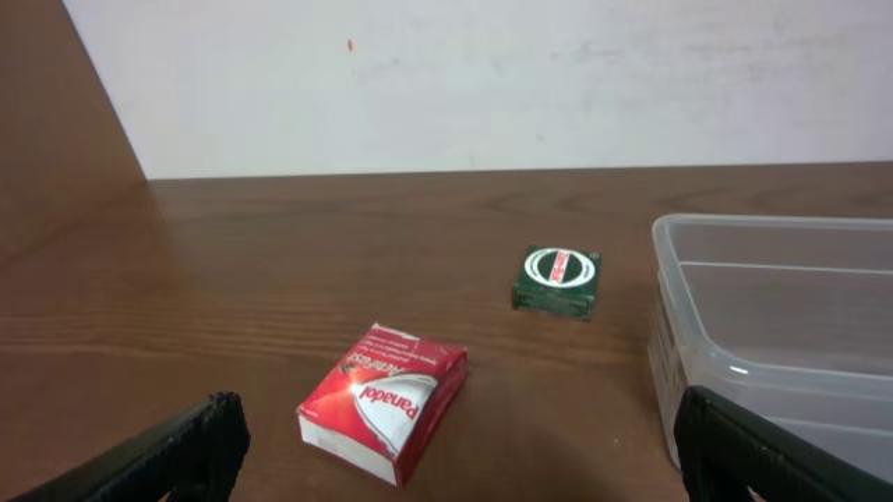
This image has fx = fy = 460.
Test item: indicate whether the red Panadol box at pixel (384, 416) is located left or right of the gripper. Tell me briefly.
Looks like left.

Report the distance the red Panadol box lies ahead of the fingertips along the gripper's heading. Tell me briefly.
113 mm from the fingertips.

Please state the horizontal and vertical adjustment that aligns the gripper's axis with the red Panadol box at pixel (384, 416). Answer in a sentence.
It's 36 mm left and 119 mm down in the gripper's frame.

